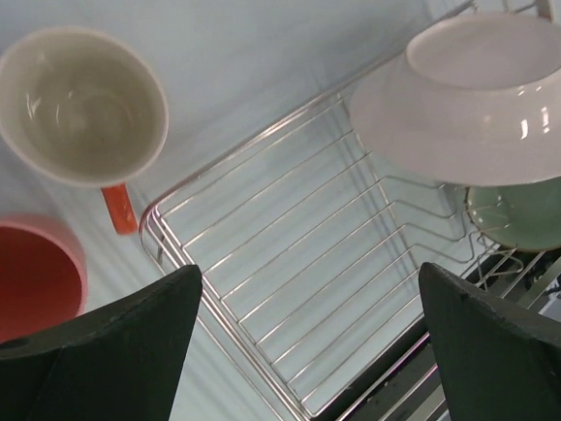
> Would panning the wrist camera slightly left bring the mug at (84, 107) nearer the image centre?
Yes
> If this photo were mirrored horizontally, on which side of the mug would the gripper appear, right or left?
Left
